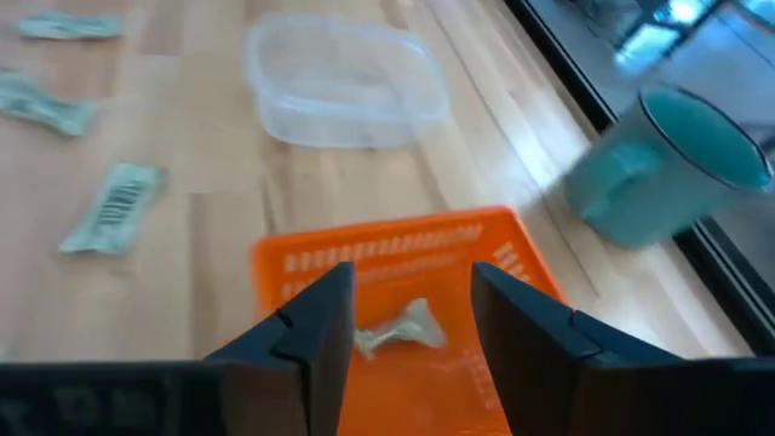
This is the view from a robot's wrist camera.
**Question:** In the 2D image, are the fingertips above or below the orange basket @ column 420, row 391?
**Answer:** Above

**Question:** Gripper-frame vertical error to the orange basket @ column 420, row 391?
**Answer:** Down 0.107 m

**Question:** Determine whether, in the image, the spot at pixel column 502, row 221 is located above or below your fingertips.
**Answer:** Above

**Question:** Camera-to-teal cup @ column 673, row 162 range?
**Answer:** Approximately 0.266 m

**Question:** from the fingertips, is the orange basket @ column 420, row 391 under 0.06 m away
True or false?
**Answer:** False

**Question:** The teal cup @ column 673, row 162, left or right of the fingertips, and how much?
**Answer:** Right 0.185 m

